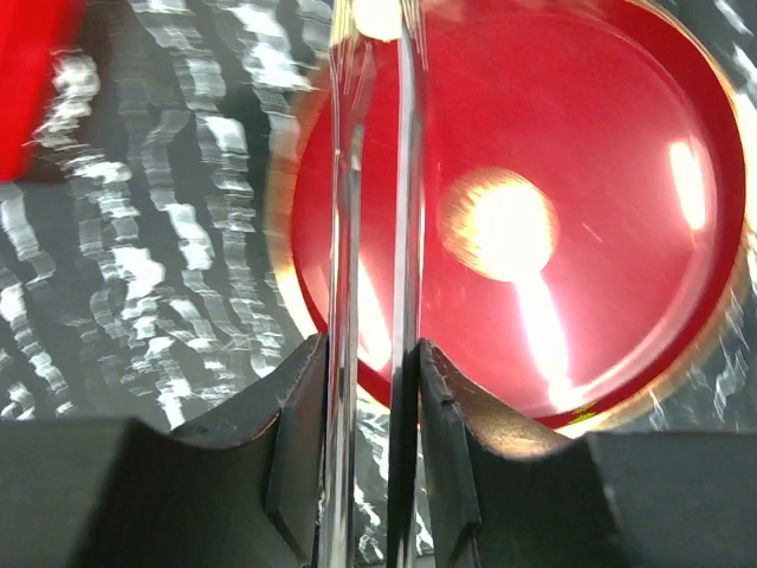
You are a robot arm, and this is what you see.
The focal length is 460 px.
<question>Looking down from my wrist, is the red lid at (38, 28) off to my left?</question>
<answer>Yes.</answer>
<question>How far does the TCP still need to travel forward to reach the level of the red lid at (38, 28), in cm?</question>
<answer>26.7 cm.</answer>
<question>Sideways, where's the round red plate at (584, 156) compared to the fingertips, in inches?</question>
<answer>Right 5.3 in.</answer>
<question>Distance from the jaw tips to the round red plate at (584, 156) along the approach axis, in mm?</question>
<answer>179 mm.</answer>
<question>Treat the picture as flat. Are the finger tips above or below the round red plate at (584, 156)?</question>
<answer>Below.</answer>
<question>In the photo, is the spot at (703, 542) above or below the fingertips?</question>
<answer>Below.</answer>
